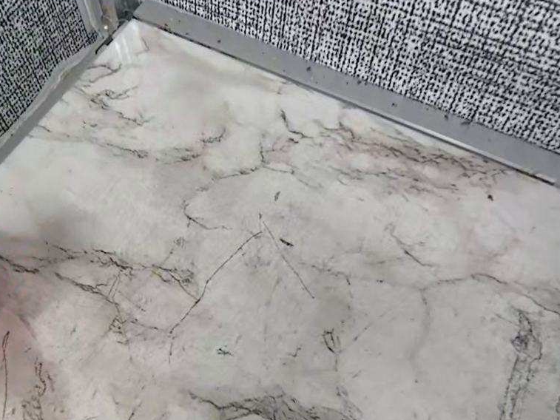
What is the depth value of the spot at (420, 401) (cm)?
It's about 25.1 cm away.
From the camera's point of view, is the spot at (88, 407) or the spot at (163, 238) farther away?
That's the spot at (163, 238).
Where along the depth axis is the spot at (10, 175), counting from the camera (cm)?
32.4 cm or so.
Range to the spot at (547, 268) (cm)?
I'd estimate 29.5 cm.
Does the camera see the spot at (524, 143) from a shorter distance than the spot at (549, 225)?
No
How distant is the spot at (524, 143) from the spot at (163, 238) (cm)?
Best guess: 24.7 cm.
How far is the spot at (420, 401) from the spot at (547, 268) (cm)?
About 10.5 cm, straight-line.
